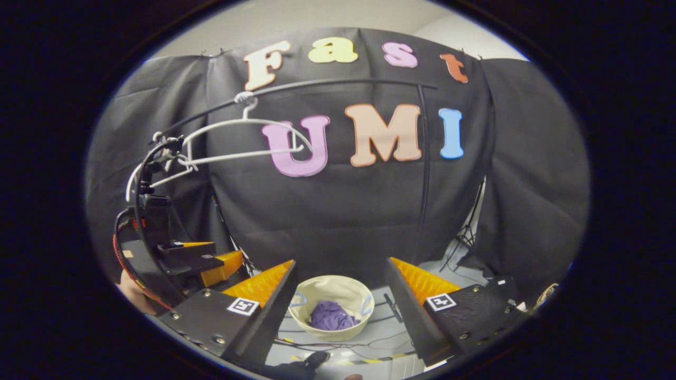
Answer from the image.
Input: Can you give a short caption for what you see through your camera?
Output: Gripper facing a "Fast UMI" backdrop
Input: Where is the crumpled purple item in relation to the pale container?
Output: The crumpled purple item is inside the pale container.
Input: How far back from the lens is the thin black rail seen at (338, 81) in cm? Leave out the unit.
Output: 31.4
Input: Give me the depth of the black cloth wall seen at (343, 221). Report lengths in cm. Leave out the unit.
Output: 81.7
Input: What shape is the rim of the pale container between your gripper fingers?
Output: Round
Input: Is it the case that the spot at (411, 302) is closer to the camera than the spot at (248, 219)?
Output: Yep
